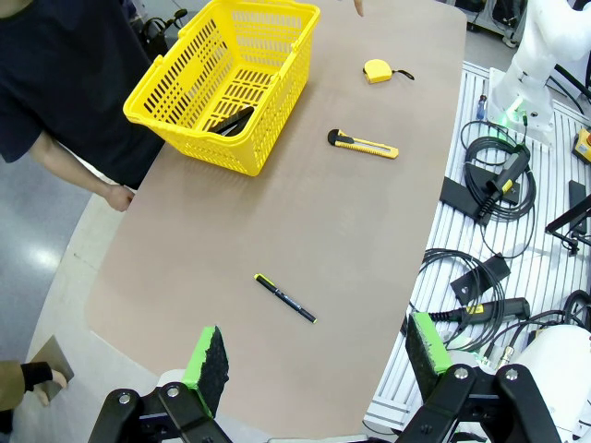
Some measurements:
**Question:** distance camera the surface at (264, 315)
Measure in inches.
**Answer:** Approximately 22.3 in

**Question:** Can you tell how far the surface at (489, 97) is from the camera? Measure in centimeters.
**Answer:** Approximately 80.7 cm

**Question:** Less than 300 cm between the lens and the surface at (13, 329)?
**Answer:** Yep

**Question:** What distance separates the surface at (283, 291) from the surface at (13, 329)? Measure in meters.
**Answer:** Approximately 2.129 m

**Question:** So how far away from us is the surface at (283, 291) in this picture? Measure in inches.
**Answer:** Approximately 22.7 in

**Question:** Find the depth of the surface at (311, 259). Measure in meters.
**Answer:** Approximately 0.590 m

